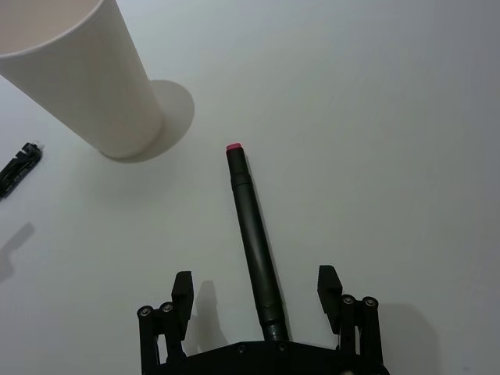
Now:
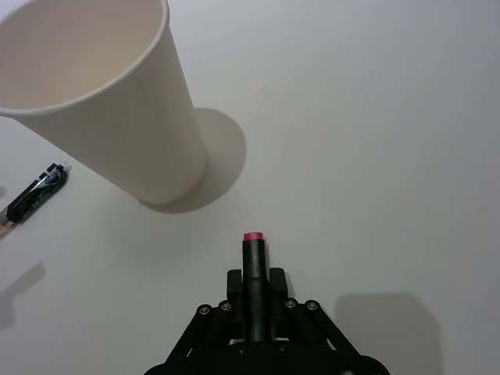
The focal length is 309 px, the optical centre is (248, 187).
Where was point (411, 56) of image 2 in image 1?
[316, 19]
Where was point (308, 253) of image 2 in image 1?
[253, 171]
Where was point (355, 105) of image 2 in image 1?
[277, 60]
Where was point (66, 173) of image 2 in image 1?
[40, 150]
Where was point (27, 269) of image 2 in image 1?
[17, 230]
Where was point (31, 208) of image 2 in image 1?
[13, 183]
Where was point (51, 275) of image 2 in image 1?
[41, 230]
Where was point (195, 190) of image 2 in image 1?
[156, 143]
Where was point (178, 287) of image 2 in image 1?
[152, 216]
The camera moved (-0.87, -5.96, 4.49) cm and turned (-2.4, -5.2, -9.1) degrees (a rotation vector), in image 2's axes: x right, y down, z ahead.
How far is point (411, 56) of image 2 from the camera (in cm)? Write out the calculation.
Match in image 1: (316, 19)
Lens distortion: small
Without the rotation = (316, 19) rotated by (2.4, 5.2, 9.1) degrees = (376, 13)
Shift in y = 13 - 56 = -43 px
Pixels from centre = 13 - 187 = -174 px
Depth = (focal length * move down - pixels from centre * move ahead) / shift = (309 * (-5.96) - (-174) * 4.49) / (-43) = (-1841.64 - (-781.26)) / (-43) = -1060.38 / (-43) = 24.7 cm
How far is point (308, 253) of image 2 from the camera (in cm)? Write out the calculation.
Match in image 1: (253, 171)
Lens distortion: small
Without the rotation = (253, 171) rotated by (2.4, 5.2, 9.1) degrees = (285, 161)
Shift in y = 161 - 253 = -92 px
Pixels from centre = 161 - 187 = -26 px
Depth = (focal length * move down - pixels from centre * move ahead) / shift = (309 * (-5.96) - (-26) * 4.49) / (-92) = (-1841.64 - (-116.74)) / (-92) = -1724.9 / (-92) = 18.7 cm
